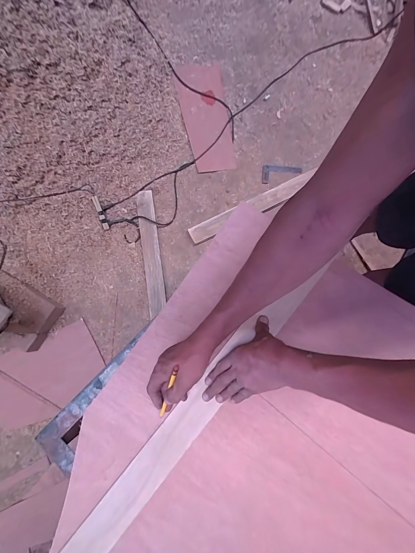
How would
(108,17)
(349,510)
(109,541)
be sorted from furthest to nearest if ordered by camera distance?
(108,17)
(349,510)
(109,541)

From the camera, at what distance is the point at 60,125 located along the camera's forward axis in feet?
3.121

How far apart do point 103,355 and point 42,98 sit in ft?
3.296

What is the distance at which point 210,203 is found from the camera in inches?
48.10

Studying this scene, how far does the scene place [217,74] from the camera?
1316 millimetres

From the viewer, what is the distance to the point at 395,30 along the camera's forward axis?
140.2 centimetres

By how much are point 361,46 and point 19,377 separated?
90.81 inches

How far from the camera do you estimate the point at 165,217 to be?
118.6cm

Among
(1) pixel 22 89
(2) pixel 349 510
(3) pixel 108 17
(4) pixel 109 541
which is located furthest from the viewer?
(3) pixel 108 17

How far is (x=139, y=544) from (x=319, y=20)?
2.143 metres

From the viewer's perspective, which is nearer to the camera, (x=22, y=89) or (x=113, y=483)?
(x=113, y=483)

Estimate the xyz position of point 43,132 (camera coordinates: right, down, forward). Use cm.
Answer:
(-62.1, -53.3, 92.4)

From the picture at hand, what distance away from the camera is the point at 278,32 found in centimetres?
136.0

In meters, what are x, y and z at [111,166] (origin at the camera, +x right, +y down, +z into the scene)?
(-0.432, -0.476, 1.096)

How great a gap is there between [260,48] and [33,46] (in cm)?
106.8

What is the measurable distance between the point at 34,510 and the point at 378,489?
1224 mm

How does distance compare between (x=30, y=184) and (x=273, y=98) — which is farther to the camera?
(x=273, y=98)

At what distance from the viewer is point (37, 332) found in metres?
0.933

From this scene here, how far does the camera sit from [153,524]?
42.1cm

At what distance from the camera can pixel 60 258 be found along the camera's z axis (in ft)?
3.407

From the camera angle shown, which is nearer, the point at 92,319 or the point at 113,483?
the point at 113,483

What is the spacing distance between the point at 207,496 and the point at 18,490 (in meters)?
0.991

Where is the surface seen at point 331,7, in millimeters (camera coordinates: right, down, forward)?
(622, -1352, 1388)
